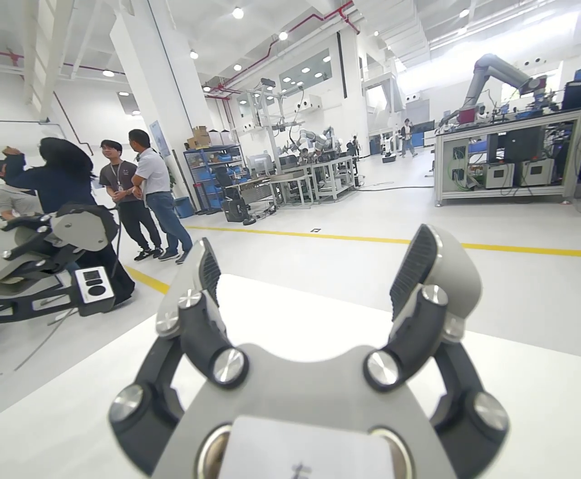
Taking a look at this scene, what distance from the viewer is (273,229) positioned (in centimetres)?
336.0

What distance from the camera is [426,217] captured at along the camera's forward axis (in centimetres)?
257.2

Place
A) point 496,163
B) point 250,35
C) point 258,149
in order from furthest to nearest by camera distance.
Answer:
point 258,149
point 250,35
point 496,163

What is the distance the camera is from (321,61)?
21.647 feet

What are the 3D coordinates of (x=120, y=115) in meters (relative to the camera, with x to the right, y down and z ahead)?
(-5.715, -3.323, 6.166)

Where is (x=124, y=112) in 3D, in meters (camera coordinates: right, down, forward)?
(-5.664, -3.448, 6.218)

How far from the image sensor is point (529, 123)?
86.42 inches

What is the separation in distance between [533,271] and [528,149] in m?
2.007

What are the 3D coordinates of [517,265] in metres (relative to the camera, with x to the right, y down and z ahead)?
(1.492, 0.295, 1.439)

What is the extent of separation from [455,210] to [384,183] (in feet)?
8.200

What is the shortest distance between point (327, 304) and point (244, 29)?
7.241 metres

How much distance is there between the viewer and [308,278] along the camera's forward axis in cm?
187.2

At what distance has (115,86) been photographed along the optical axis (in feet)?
19.774

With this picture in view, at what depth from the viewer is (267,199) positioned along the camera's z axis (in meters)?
5.319

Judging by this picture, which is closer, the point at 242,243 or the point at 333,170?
the point at 242,243

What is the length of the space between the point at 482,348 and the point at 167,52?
6368 millimetres

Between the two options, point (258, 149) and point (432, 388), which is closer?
point (432, 388)

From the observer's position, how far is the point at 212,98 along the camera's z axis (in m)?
7.167

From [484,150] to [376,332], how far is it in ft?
12.768

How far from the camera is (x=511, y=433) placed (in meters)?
0.236

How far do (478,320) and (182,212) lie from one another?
6.091 m

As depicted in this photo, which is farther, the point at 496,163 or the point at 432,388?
the point at 496,163

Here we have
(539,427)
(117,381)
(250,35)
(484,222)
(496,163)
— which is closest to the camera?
(539,427)
